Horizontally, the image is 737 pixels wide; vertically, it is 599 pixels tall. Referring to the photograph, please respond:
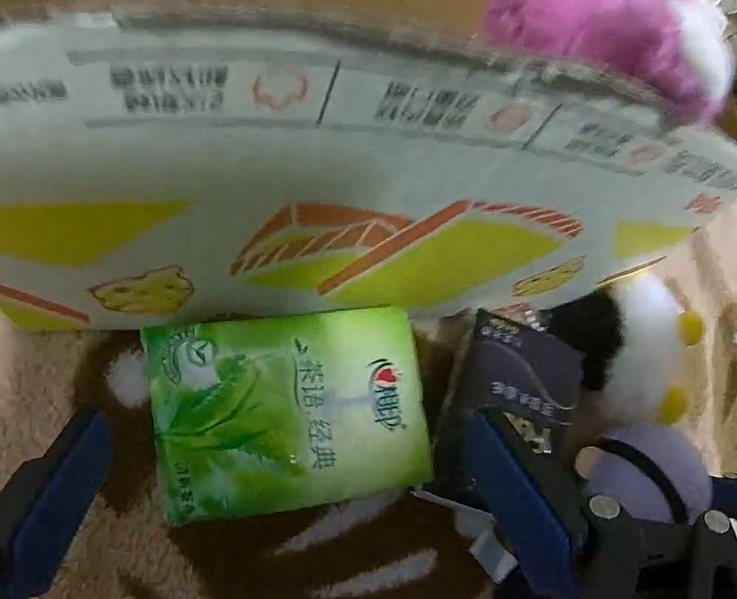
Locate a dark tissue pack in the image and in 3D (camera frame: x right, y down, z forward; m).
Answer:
(518, 387), at (0.049, 0.028, 0.141)

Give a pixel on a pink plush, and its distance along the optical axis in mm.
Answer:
(614,24), 67 mm

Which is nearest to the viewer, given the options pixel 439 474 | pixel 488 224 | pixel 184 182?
pixel 184 182

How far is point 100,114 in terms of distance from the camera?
2.05 inches

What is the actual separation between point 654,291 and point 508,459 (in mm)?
111

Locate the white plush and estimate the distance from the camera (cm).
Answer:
(643, 349), 15.0 cm

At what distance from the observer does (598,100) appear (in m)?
0.069

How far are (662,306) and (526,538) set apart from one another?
121 millimetres

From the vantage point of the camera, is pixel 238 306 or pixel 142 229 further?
pixel 238 306

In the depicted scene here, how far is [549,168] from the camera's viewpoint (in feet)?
0.287

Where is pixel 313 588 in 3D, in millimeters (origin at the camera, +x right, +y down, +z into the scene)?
(-14, 91, 123)

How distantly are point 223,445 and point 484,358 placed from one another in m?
0.084

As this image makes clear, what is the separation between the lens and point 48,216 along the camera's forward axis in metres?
0.069

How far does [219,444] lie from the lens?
0.336 ft

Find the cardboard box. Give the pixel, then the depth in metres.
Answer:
(221, 156), 0.067 metres

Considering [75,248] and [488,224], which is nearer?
[75,248]

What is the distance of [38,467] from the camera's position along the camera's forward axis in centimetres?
6.9

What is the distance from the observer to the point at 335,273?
0.116 meters

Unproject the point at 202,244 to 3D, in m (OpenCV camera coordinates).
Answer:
(-0.035, -0.012, 0.091)

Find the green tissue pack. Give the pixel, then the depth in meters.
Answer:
(288, 416), 0.110 meters

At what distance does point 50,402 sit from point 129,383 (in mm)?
27

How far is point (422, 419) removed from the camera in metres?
0.124
